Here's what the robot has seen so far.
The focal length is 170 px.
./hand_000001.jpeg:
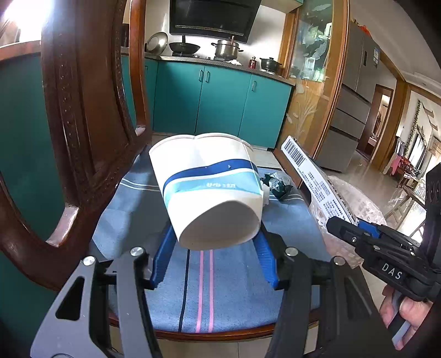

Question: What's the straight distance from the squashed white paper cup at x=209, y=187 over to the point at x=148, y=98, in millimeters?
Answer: 1400 mm.

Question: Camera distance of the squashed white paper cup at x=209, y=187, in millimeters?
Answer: 88 mm.

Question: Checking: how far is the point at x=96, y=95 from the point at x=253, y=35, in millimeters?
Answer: 2028 mm.

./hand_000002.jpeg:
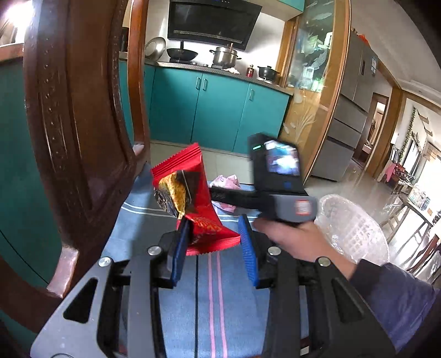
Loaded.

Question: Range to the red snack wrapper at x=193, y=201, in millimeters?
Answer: 118 mm.

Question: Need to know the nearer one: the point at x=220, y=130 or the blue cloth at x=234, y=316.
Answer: The blue cloth at x=234, y=316.

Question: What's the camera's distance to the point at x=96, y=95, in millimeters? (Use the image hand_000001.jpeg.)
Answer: 173 mm.

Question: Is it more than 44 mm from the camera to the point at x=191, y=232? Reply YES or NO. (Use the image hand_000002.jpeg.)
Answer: YES.

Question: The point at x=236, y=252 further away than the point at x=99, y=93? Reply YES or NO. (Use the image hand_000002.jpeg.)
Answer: YES.

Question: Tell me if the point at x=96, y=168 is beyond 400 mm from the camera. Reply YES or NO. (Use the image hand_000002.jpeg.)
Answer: NO.

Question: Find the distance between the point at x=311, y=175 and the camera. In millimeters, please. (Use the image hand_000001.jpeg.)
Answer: 159 mm.

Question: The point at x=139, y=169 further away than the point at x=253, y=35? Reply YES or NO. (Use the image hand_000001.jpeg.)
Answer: NO.

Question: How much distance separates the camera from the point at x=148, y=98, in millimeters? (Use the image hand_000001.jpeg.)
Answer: 1208 mm.

